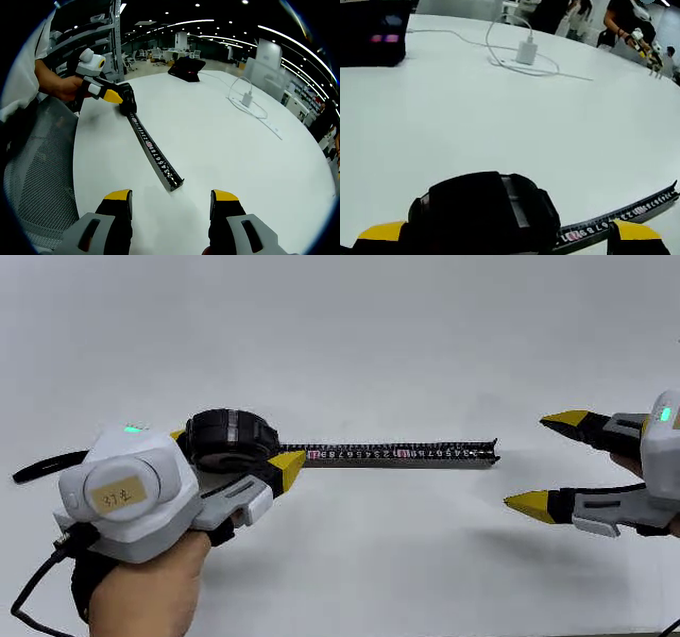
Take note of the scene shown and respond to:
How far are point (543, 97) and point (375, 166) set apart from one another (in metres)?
0.298

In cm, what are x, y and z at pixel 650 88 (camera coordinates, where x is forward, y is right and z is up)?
(75.8, 60.4, 16.6)

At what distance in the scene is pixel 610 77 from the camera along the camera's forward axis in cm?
66.1

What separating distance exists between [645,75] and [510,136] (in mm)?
1150

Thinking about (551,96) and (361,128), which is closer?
(361,128)

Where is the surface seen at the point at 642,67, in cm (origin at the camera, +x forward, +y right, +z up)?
(130.0, 97.5, 44.8)

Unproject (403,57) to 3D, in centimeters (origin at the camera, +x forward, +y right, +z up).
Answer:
(37.4, -21.6, 14.0)

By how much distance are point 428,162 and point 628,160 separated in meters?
0.277

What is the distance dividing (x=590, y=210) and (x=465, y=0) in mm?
1092

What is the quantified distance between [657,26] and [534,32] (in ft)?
20.046

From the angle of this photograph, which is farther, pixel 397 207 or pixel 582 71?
pixel 582 71

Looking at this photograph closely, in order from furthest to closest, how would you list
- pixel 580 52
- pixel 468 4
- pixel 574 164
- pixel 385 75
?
pixel 468 4 > pixel 580 52 > pixel 385 75 > pixel 574 164

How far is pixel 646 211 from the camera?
0.638ft

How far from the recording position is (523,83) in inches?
16.21

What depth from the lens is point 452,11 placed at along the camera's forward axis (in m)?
0.934

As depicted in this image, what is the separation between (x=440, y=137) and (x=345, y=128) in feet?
0.417

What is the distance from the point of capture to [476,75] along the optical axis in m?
0.392

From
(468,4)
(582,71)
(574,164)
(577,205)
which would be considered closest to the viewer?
(577,205)

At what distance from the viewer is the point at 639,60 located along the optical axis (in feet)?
4.408

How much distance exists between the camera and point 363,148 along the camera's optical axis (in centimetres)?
19.0

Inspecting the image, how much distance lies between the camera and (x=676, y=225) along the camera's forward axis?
7.58 inches

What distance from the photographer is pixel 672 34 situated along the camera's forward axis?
13.683 ft

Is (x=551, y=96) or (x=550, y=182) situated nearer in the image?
(x=550, y=182)
